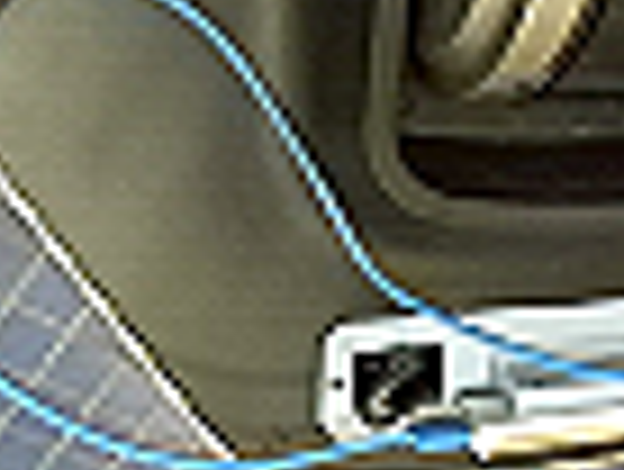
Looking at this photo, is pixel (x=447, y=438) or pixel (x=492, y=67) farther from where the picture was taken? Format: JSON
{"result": "pixel (x=447, y=438)"}

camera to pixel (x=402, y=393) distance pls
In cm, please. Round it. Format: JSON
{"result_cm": 34}

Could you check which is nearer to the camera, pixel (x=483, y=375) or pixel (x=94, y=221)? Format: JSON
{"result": "pixel (x=94, y=221)"}

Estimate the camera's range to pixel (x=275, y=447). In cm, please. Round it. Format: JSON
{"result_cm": 35}

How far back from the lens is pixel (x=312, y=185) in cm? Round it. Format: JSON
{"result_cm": 31}

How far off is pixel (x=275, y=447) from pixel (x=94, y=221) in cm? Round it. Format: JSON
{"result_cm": 12}

